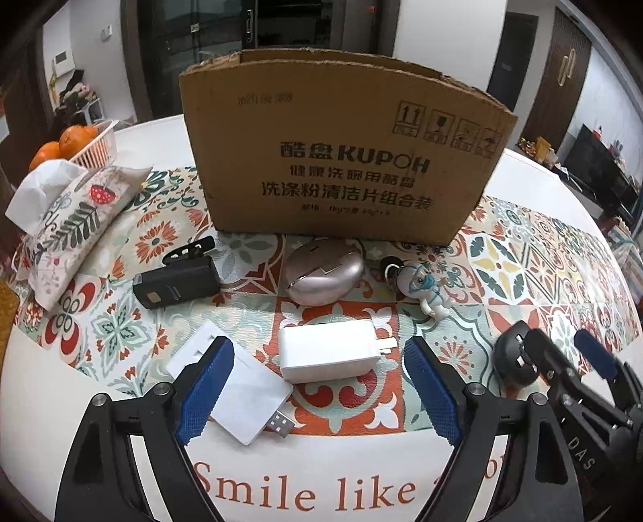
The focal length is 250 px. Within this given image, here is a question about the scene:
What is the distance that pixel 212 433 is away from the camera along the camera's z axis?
0.406 ft

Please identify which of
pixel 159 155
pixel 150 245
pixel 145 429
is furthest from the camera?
pixel 159 155

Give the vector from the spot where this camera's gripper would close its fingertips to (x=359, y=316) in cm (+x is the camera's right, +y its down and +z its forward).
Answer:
(3.1, -0.2, 5.0)

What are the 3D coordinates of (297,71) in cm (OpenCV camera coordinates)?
(-1.1, -10.9, 10.0)

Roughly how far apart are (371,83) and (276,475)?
0.235 meters

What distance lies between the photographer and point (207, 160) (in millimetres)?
147

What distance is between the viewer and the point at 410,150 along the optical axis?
0.457 feet

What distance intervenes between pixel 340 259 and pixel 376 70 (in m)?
0.127

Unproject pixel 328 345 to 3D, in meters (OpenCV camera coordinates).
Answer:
(0.005, 0.037, 0.121)

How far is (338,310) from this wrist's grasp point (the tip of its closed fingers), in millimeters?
54

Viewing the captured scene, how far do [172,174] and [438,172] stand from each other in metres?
0.325

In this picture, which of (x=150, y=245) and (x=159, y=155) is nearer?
(x=150, y=245)

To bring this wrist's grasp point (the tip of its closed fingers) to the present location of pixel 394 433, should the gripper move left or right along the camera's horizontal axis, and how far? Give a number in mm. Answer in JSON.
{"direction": "right", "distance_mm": 49}

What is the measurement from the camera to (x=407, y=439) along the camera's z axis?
0.128m

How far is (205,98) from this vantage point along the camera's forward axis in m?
0.108

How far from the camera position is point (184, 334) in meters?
0.162

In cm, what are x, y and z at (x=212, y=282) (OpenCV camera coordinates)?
(-7.9, 0.7, 17.2)

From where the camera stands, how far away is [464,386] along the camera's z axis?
0.070 meters

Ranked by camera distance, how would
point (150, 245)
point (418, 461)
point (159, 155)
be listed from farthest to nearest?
point (159, 155), point (150, 245), point (418, 461)

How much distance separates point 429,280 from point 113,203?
1.116 feet

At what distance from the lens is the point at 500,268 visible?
0.217 meters

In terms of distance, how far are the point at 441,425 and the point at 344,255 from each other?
0.130 metres

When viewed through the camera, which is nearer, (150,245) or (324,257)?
(324,257)

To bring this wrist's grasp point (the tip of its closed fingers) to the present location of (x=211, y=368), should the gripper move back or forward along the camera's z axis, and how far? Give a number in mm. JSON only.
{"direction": "back", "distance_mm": 43}

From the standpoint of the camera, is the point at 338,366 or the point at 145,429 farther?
the point at 338,366

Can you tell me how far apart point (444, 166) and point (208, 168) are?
0.550 feet

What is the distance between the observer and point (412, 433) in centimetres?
13.0
